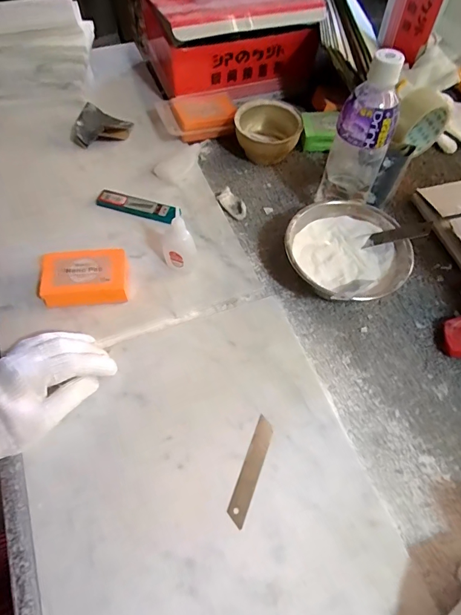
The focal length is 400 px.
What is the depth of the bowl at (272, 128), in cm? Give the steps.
Edge pixels: (234, 129), (303, 129)
Physical size ≈ 10.4 cm
Size in pixels = 303 − 234 = 69 px
Distance = focal length × physical size / size in pixels = 400 × 10.4 / 69 = 60.3 cm
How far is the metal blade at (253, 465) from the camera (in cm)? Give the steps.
Edge pixels: (267, 420), (234, 522)
Physical size ≈ 10.3 cm
Size in pixels = √((267 − 234)² + (522 − 420)²) = 107 px
Distance = focal length × physical size / size in pixels = 400 × 10.3 / 107 = 38.5 cm
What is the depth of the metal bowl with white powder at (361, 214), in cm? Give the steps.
Edge pixels: (285, 250), (414, 251)
Physical size ≈ 16.1 cm
Size in pixels = √((414 − 285)² + (251 − 250)²) = 129 px
Distance = focal length × physical size / size in pixels = 400 × 16.1 / 129 = 49.9 cm
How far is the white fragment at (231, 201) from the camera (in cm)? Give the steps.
Edge pixels: (219, 192), (245, 217)
Physical size ≈ 5.2 cm
Size in pixels = √((245 − 219)² + (217 − 192)²) = 36 px
Distance = focal length × physical size / size in pixels = 400 × 5.2 / 36 = 57.8 cm
